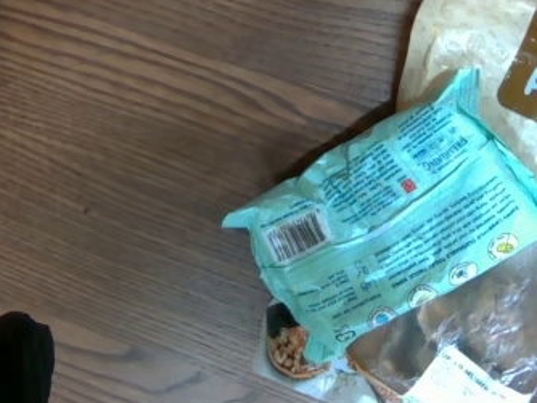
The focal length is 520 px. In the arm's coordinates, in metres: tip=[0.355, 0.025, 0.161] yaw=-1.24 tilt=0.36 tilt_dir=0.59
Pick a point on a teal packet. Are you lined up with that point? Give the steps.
Teal packet: pixel (418, 204)
Where the gripper would land: (321, 204)
Error right in the picture ≈ 0.040 m
Error up in the picture ≈ 0.003 m
Picture right, in the arm's axes = (cos(yaw), sin(yaw)) = (cos(-1.24), sin(-1.24)) = (0.325, -0.946)
Picture up, in the arm's axes = (-sin(yaw), cos(yaw)) = (0.946, 0.325)
Move = error right · picture right + error up · picture up = 0.040 · (0.325, -0.946) + 0.003 · (0.946, 0.325) = (0.016, -0.037) m
New position = tip + move = (0.355, 0.025) + (0.016, -0.037) = (0.371, -0.012) m
Length of the move = √(0.016² + (-0.037)²) = 0.040 m
Lined up (within 0.02 m)? 0.040 ≥ 0.02, so no
